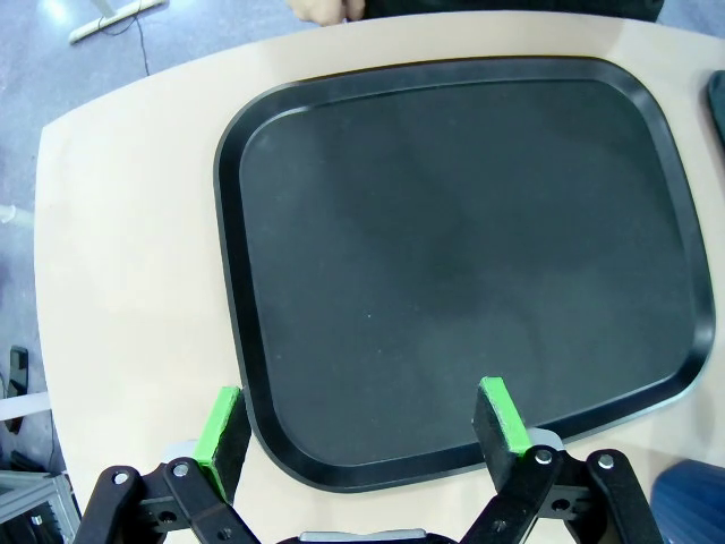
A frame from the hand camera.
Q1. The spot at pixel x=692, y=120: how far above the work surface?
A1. Measured up from the work surface, the spot at pixel x=692, y=120 is at 0.0 inches.

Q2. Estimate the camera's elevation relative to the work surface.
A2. The lens's height over the work surface is 10.0 inches.

